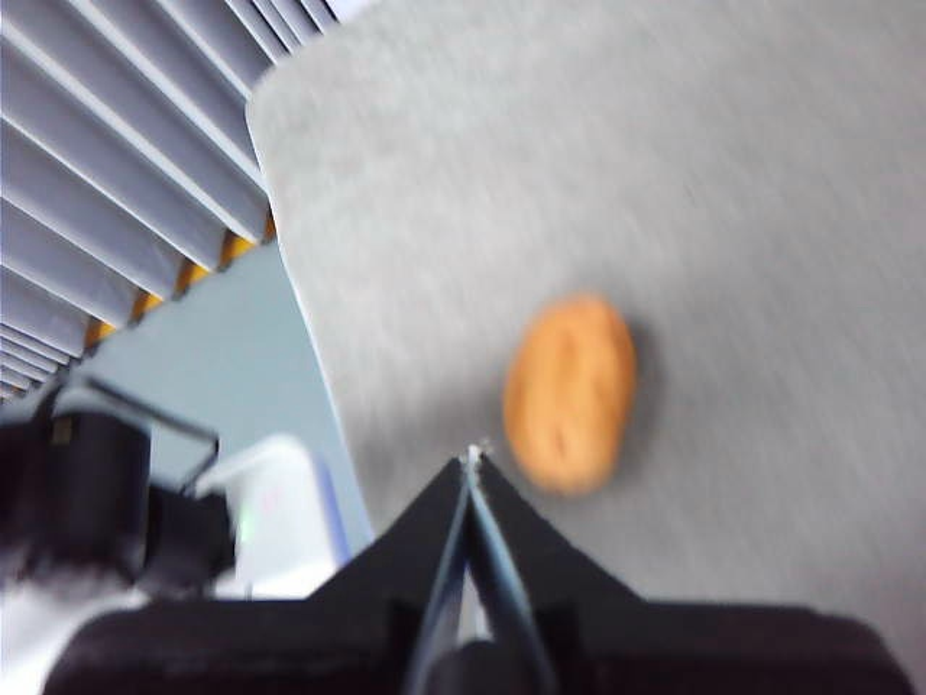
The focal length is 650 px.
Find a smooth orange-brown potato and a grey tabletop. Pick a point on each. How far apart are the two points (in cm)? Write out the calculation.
Smooth orange-brown potato: pixel (572, 393), depth ≈ 30.3 cm
Grey tabletop: pixel (753, 217), depth ≈ 36.4 cm
Offset in the image plane ≈ 14.3 cm
Depth offset = 36.4 - 30.3 = 6.1 cm
Total distance = √(offset in the image plane² + depth offset²) = √(14.3² + 6.1²) = 15.5 cm
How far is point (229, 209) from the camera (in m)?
1.487
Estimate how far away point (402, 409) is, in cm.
39.6
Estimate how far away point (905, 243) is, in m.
0.329
